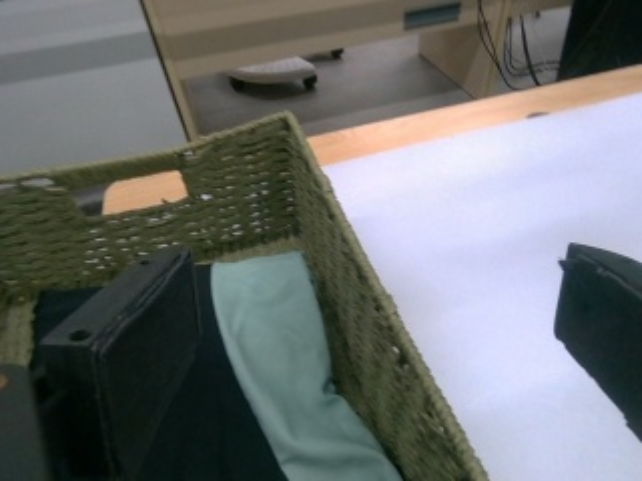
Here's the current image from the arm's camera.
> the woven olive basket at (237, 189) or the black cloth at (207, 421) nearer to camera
The black cloth
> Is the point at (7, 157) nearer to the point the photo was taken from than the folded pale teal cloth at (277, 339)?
No
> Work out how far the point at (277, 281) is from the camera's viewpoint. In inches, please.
Approximately 11.4 inches
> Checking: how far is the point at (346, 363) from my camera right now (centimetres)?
Approximately 29.8 centimetres
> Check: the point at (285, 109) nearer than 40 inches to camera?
No
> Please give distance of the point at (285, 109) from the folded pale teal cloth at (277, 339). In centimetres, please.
Approximately 169.6 centimetres
